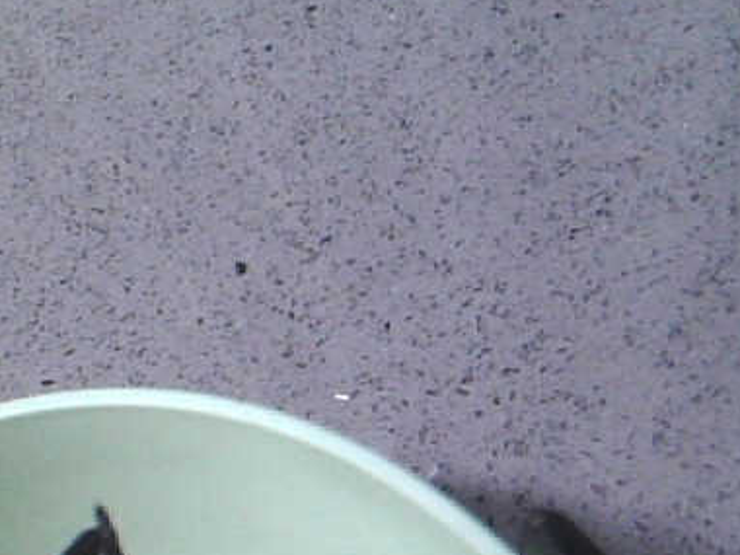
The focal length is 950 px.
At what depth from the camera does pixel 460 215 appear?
11.90 inches

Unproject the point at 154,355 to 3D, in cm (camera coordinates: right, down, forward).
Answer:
(-6.6, 2.4, 29.0)

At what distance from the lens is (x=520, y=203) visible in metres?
0.301

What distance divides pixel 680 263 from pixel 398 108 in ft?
0.361

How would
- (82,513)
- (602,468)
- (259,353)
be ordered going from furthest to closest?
(259,353), (602,468), (82,513)

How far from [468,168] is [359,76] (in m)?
0.060

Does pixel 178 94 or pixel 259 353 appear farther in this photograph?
pixel 178 94

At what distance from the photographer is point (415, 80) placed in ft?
1.115

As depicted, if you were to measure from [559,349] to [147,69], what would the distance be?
7.81 inches

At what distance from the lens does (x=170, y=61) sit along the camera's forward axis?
36.9 centimetres

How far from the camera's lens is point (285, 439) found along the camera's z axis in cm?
16.2

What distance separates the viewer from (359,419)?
0.266 metres

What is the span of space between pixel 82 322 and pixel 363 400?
3.89 inches

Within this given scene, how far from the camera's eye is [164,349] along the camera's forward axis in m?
0.290

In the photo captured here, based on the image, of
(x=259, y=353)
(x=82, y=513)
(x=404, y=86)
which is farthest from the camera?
(x=404, y=86)

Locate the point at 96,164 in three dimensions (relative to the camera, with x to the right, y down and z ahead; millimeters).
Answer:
(-99, -41, 343)

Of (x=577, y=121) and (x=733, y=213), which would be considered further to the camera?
(x=577, y=121)

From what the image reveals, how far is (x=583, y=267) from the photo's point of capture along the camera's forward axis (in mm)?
283

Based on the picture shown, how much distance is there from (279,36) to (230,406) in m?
0.231

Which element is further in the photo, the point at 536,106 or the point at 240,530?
the point at 536,106

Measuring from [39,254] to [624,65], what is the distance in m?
0.206

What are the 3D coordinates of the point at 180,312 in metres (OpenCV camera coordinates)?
(-0.060, 0.011, 0.297)

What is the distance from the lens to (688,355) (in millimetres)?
261
